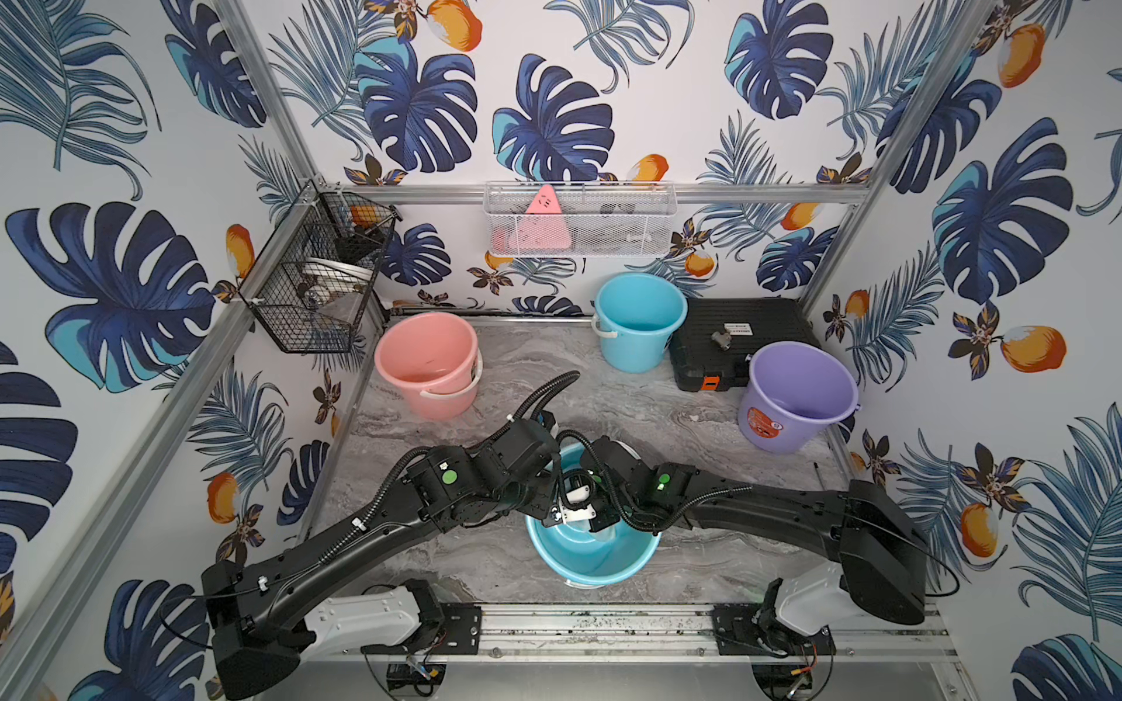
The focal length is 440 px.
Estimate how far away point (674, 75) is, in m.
0.78
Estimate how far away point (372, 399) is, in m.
1.08
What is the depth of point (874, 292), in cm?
95.3
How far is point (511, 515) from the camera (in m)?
0.59
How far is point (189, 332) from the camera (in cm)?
63.9
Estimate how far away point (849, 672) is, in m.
0.73
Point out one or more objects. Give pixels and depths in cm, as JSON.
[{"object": "purple plastic bucket", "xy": [793, 391], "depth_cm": 88.2}, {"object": "pink triangle item", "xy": [542, 228], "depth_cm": 90.2}, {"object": "silver metal pipe fitting", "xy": [724, 340], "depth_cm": 107.7}, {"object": "black wire basket", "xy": [312, 288], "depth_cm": 84.6}, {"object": "black tool case orange latches", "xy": [711, 348], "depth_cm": 108.2}, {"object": "aluminium base rail", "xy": [509, 632], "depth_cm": 77.0}]
